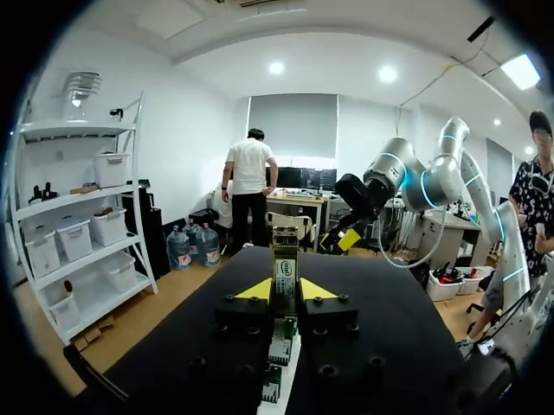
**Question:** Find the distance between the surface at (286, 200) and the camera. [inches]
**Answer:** 96.3 inches.

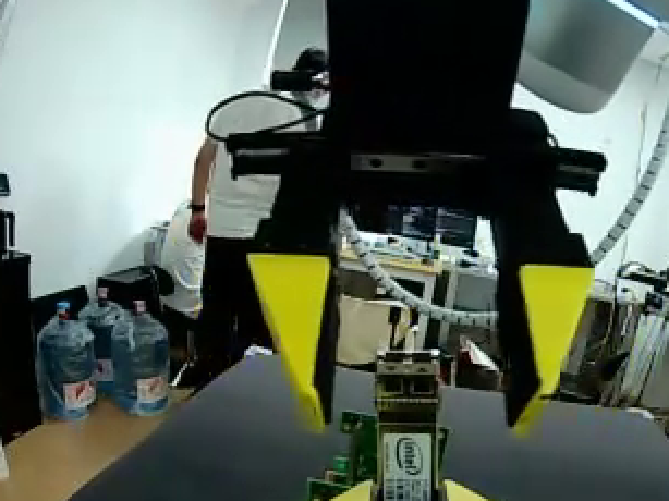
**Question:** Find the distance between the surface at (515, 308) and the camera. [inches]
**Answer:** 5.4 inches.

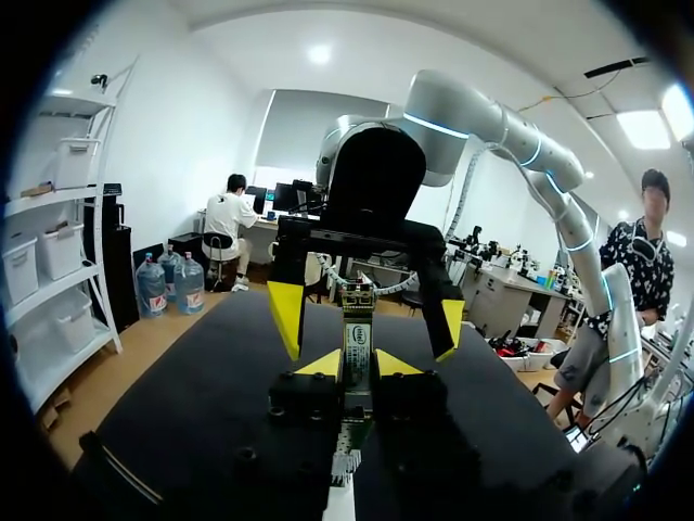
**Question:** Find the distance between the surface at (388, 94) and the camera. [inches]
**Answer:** 89.6 inches.

